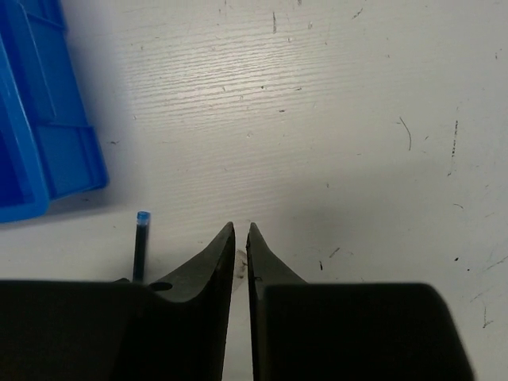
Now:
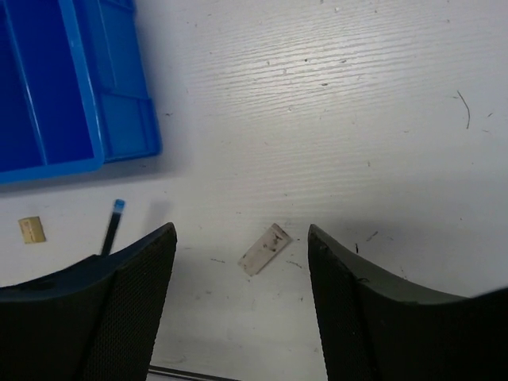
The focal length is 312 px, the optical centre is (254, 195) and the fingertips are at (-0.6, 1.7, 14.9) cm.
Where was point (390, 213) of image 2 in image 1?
[350, 230]
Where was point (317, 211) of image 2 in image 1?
[281, 234]
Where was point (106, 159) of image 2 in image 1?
[51, 201]
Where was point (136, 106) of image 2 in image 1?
[76, 136]
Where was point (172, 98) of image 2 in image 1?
[117, 124]
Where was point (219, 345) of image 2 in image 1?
out of view
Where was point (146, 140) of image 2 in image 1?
[90, 172]
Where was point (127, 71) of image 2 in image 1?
[63, 97]
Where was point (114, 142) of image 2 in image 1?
[56, 179]
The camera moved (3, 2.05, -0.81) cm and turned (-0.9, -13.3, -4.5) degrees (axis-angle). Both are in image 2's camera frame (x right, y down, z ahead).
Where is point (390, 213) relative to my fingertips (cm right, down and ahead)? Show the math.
Match in image 1: (350, 230)
Lens distortion: small
With the camera's turn undone = (350, 230) rotated by (0.9, 13.3, 4.5) degrees = (433, 240)
Parallax in x = 433 - 390 = 43 px
Pixels from centre = 433 - 254 = 179 px
Depth = (focal length * move right - pixels from centre * move ahead) / parallax = (312 * 3 - 179 * (-0.81)) / 43 = (936 - (-144.99)) / 43 = 1080.99 / 43 = 25.1 cm
Right of the camera ≈ 11.1 cm
Down from the camera ≈ 1.5 cm
From the fingertips = (right, down, depth) - fingertips = (11.1, 1.5, 25.1) - (-0.6, 1.7, 14.9) = (11.7, -0.2, 10.2) cm
Would closing now pinch that exact spot? no
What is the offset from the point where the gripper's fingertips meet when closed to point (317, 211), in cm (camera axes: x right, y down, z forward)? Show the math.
Match in image 1: (281, 234)
Lens distortion: small
With the camera's turn undone = (281, 234) rotated by (0.9, 13.3, 4.5) degrees = (353, 236)
Parallax in x = 353 - 317 = 36 px
Pixels from centre = 353 - 254 = 99 px
Depth = (focal length * move right - pixels from centre * move ahead) / parallax = (312 * 3 - 99 * (-0.81)) / 36 = (936 - (-80.19)) / 36 = 1016.19 / 36 = 28.2 cm
Right of the camera = (x - centre x) * depth / focal length = (317 - 254) * 28.2 / 312 = 5.7 cm
Down from the camera = (y - centre y) * depth / focal length = (211 - 195) * 28.2 / 312 = 1.4 cm
From the fingertips = (right, down, depth) - fingertips = (5.7, 1.4, 28.2) - (-0.6, 1.7, 14.9) = (6.3, -0.3, 13.3) cm
Would closing now pinch that exact spot? no
